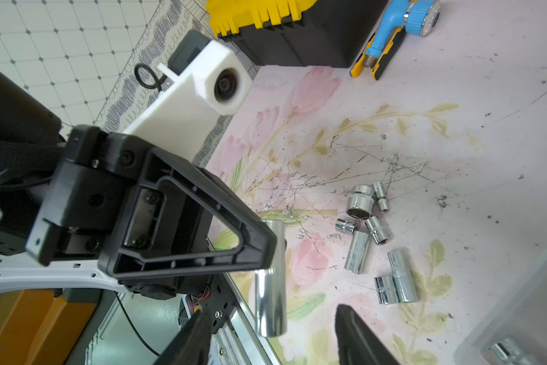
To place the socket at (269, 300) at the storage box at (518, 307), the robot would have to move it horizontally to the right in the image.
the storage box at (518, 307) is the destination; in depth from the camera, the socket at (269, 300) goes farther
